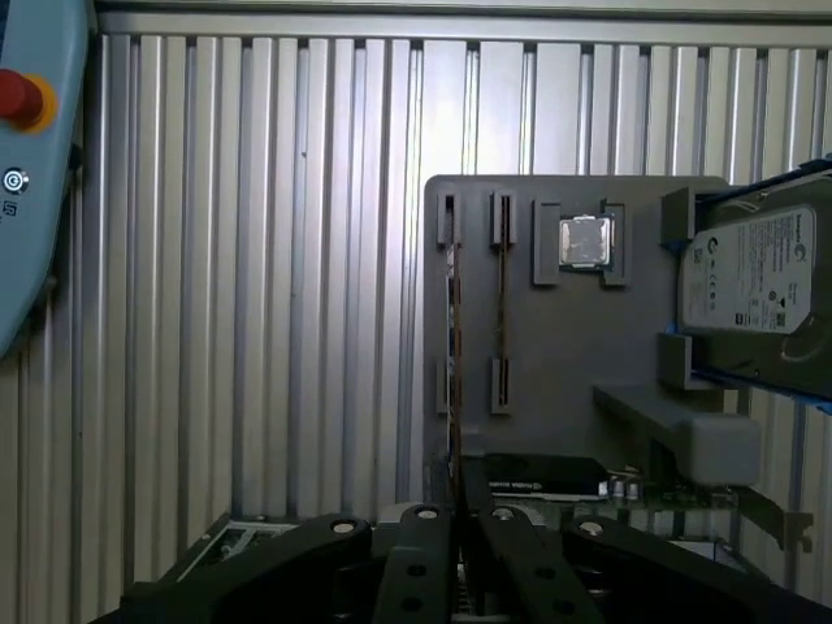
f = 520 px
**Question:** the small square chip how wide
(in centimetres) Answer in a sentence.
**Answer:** It measures about 3 cm.

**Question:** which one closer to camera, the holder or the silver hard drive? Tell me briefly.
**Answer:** The silver hard drive, I think.

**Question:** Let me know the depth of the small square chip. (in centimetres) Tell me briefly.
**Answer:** Around 34 cm.

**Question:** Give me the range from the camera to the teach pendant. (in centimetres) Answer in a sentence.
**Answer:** It's roughly 32 cm from the lens.

